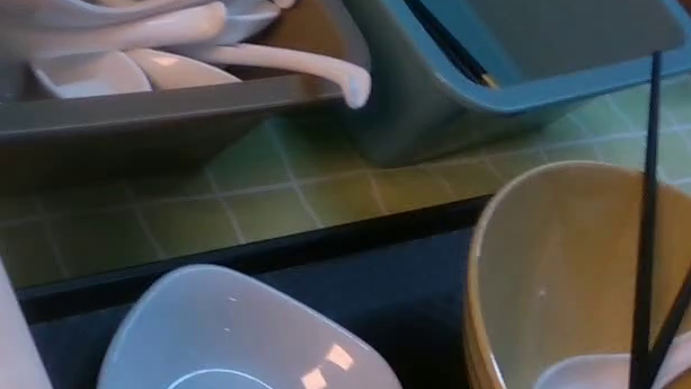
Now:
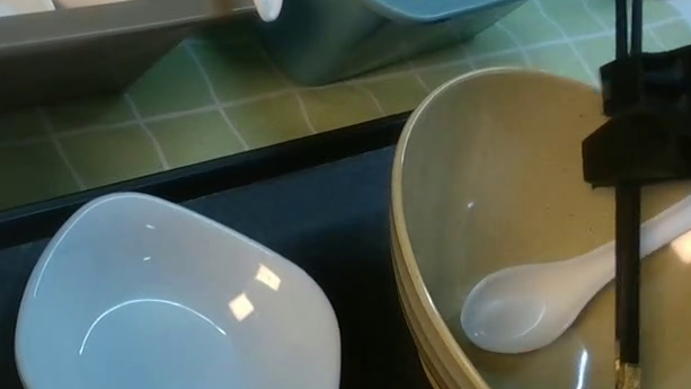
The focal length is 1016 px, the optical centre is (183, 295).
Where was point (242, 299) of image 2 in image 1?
[316, 374]
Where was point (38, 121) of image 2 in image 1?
[123, 190]
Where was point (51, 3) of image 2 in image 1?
[147, 84]
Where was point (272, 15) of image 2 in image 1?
[359, 102]
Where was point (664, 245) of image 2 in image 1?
out of view
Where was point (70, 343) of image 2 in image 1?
out of view
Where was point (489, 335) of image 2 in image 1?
out of view
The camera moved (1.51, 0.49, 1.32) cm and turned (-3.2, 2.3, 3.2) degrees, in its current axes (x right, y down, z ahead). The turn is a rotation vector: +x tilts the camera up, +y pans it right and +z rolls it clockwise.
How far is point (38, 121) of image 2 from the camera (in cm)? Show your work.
Match in image 1: (123, 190)
Lens distortion: small
Without the rotation = (123, 190) rotated by (3.2, -2.3, -3.2) degrees = (74, 137)
Shift in x = 74 − 38 = 36 px
Pixels from centre = 74 − 183 = -109 px
Depth = (focal length × move right − pixels from centre × move ahead) / shift = (1016 × 1.51 − (-109) × 1.32) / 36 = (1534.16 − (-143.88)) / 36 = 1678.04 / 36 = 46.6 cm
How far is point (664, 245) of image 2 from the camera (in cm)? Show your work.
Match in image 1: out of view, so can't triangulate
Estimated depth ≈ 47.9 cm
